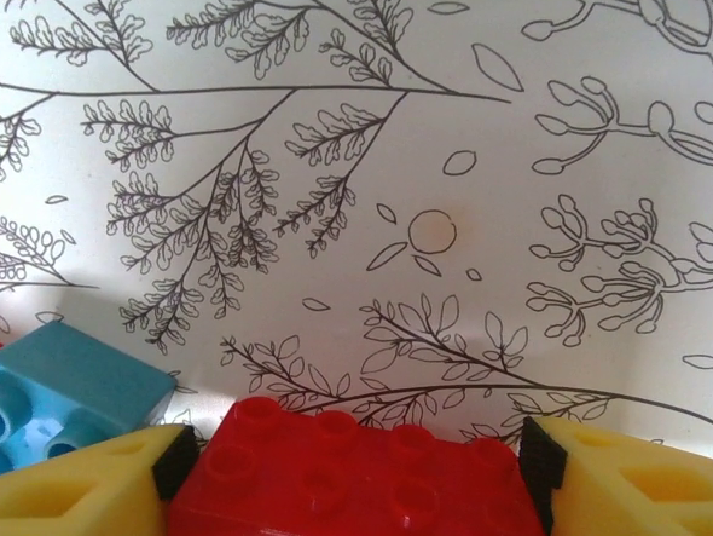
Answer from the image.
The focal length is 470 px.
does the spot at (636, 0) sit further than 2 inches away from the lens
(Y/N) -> Y.
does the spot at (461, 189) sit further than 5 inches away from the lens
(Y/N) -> N.
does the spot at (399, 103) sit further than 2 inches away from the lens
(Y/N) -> Y.
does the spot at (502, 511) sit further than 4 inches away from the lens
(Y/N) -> N.
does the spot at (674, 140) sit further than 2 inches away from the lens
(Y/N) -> Y.
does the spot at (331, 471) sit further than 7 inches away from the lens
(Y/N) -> N.
